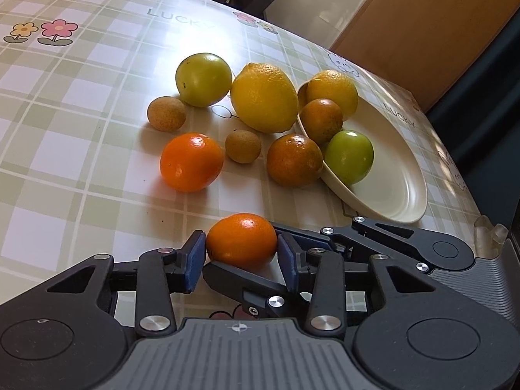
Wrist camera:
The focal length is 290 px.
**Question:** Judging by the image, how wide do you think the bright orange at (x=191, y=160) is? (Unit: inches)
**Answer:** about 1.6 inches

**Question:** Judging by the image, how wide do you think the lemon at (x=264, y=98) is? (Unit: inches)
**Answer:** about 2.2 inches

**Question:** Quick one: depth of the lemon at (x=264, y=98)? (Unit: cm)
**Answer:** about 22.5 centimetres

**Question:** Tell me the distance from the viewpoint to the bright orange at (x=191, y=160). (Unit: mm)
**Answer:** about 172 millimetres

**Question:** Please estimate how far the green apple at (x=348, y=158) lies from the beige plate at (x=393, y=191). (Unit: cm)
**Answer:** about 10.3 centimetres

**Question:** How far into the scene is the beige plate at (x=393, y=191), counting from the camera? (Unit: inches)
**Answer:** about 11.8 inches

